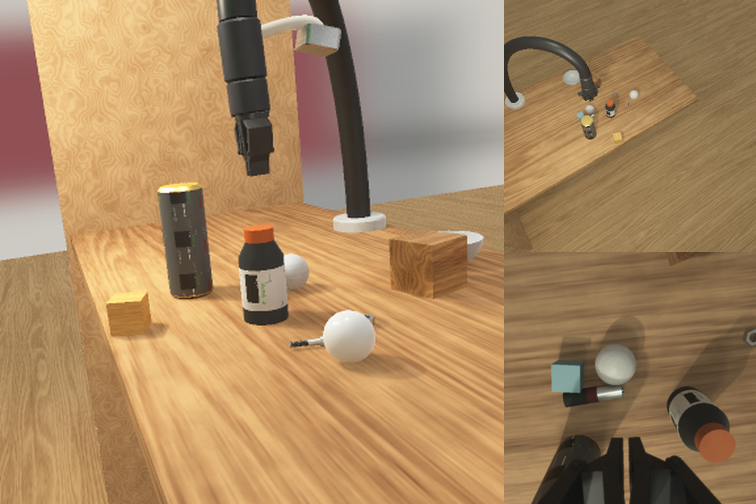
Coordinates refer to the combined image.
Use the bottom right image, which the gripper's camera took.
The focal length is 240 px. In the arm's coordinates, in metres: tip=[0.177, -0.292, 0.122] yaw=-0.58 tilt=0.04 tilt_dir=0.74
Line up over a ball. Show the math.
Ball: pixel (615, 364)
Going straight down, the gripper lands at: (623, 387)
Error right in the image ~ -0.008 m
Error up in the image ~ 0.036 m
Image right, in the arm's axes = (cos(yaw), sin(yaw)) = (cos(-0.58), sin(-0.58)) = (0.836, -0.548)
Image up, in the arm's axes = (-sin(yaw), cos(yaw)) = (0.548, 0.836)
Move = error right * image right + error up * image up = -0.008 * (0.836, -0.548) + 0.036 * (0.548, 0.836) = (0.013, 0.034) m
Target = tip + move = (0.177, -0.292) + (0.013, 0.034) = (0.190, -0.258) m
Distance to move = sqrt(0.013**2 + 0.034**2) = 0.036 m
Already lined up (within 0.02 m)? 0.036 >= 0.02, so no
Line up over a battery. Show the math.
Battery: pixel (593, 395)
Going straight down, the gripper lands at: (623, 387)
Error right in the image ~ -0.033 m
Error up in the image ~ -0.003 m
Image right, in the arm's axes = (cos(yaw), sin(yaw)) = (cos(-0.58), sin(-0.58)) = (0.836, -0.548)
Image up, in the arm's axes = (-sin(yaw), cos(yaw)) = (0.548, 0.836)
Move = error right * image right + error up * image up = -0.033 * (0.836, -0.548) + (-0.003) * (0.548, 0.836) = (-0.029, 0.016) m
Target = tip + move = (0.177, -0.292) + (-0.029, 0.016) = (0.148, -0.276) m
Distance to move = sqrt((-0.029)**2 + 0.016**2) = 0.033 m
Already lined up (within 0.02 m)? 0.033 >= 0.02, so no
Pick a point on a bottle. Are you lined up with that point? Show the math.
Bottle: pixel (701, 424)
Going straight down, the gripper lands at: (623, 387)
Error right in the image ~ 0.065 m
Error up in the image ~ -0.012 m
Image right, in the arm's axes = (cos(yaw), sin(yaw)) = (cos(-0.58), sin(-0.58)) = (0.836, -0.548)
Image up, in the arm's axes = (-sin(yaw), cos(yaw)) = (0.548, 0.836)
Move = error right * image right + error up * image up = 0.065 * (0.836, -0.548) + (-0.012) * (0.548, 0.836) = (0.048, -0.046) m
Target = tip + move = (0.177, -0.292) + (0.048, -0.046) = (0.225, -0.338) m
Distance to move = sqrt(0.048**2 + (-0.046)**2) = 0.066 m
Lined up (within 0.02 m)? 0.066 >= 0.02, so no
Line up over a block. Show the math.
Block: pixel (567, 376)
Going straight down, the gripper lands at: (623, 387)
Error right in the image ~ -0.057 m
Error up in the image ~ 0.021 m
Image right, in the arm's axes = (cos(yaw), sin(yaw)) = (cos(-0.58), sin(-0.58)) = (0.836, -0.548)
Image up, in the arm's axes = (-sin(yaw), cos(yaw)) = (0.548, 0.836)
Move = error right * image right + error up * image up = -0.057 * (0.836, -0.548) + 0.021 * (0.548, 0.836) = (-0.036, 0.049) m
Target = tip + move = (0.177, -0.292) + (-0.036, 0.049) = (0.141, -0.243) m
Distance to move = sqrt((-0.036)**2 + 0.049**2) = 0.061 m
Already lined up (within 0.02 m)? 0.061 >= 0.02, so no
